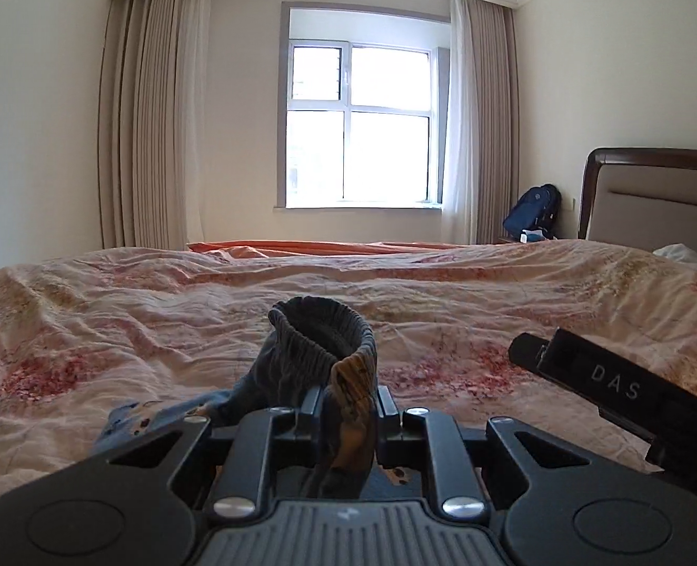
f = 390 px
Given point <126, 7> and point <627, 67>, return the one closer to the camera. Answer: Point <627, 67>
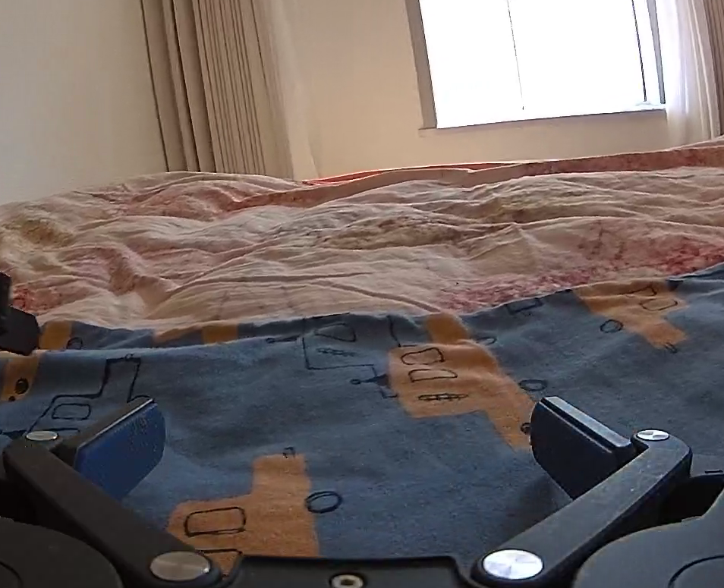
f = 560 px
Given point <98, 70> and point <461, 106>, return the one closer to the camera. Answer: Point <98, 70>
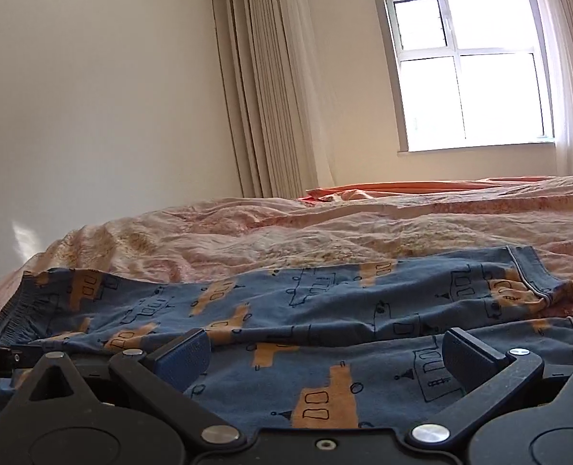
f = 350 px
Given point <308, 351> and point <432, 241>, return the one closer to the camera. Answer: Point <308, 351>
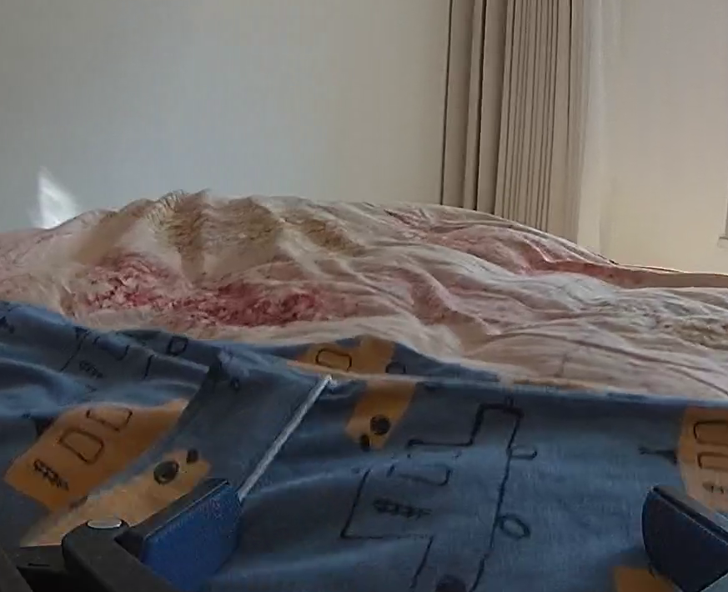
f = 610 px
Given point <680, 109> and point <685, 363>, return the one closer to the camera. Answer: Point <685, 363>
